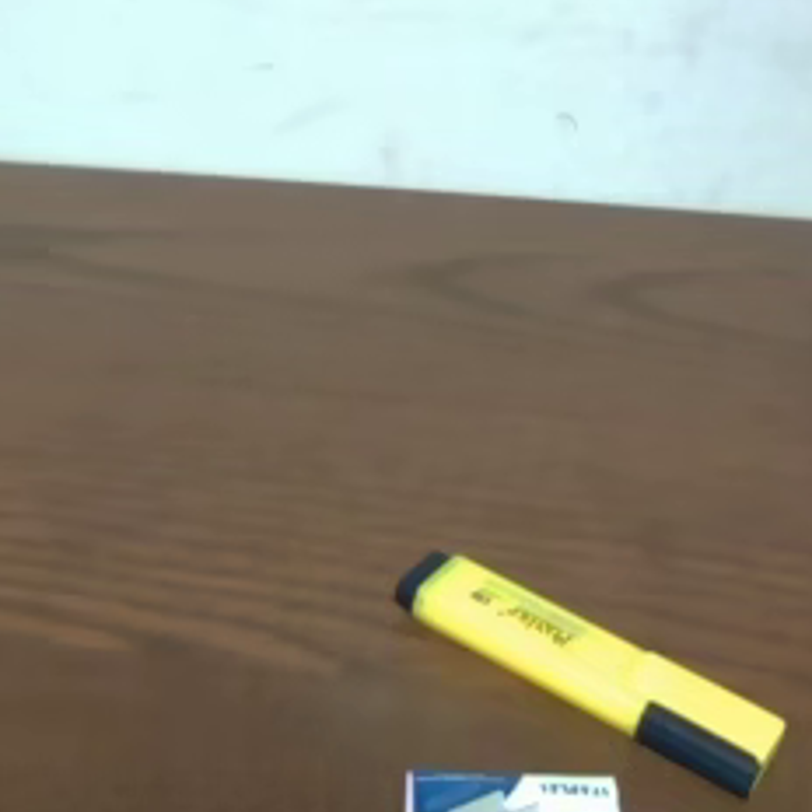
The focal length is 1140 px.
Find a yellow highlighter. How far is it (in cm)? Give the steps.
Pixel: (621, 684)
Endpoints: (409, 572), (769, 762)
Size in the image = sqrt((769 - 409)**2 + (762 - 572)**2) = 407 px
Real size ~ 11.5 cm
Distance from the camera = focal length * real size / size in the image = 1140 * 11.5 / 407 = 32.2 cm
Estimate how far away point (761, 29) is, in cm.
54.5
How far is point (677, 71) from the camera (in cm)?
56.1
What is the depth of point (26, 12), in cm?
57.6
